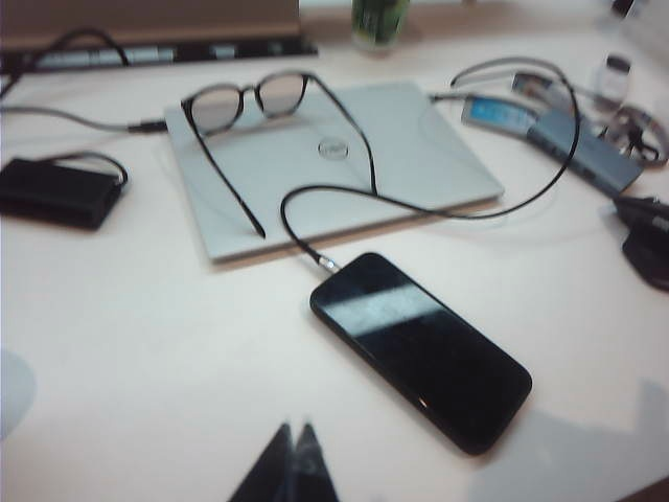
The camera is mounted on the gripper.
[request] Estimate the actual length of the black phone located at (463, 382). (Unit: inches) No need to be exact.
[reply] Taking its longest dimension, the black phone located at (463, 382) measures about 6 in.
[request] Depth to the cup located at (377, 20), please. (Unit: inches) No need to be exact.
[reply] The cup located at (377, 20) has a depth from the camera of 24 in.
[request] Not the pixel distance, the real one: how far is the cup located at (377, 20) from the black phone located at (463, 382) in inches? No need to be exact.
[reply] The black phone located at (463, 382) lies at a distance from the cup located at (377, 20) of about 19 in.
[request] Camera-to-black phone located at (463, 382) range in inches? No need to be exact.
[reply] The camera sees the black phone located at (463, 382) at a depth of 13 in.
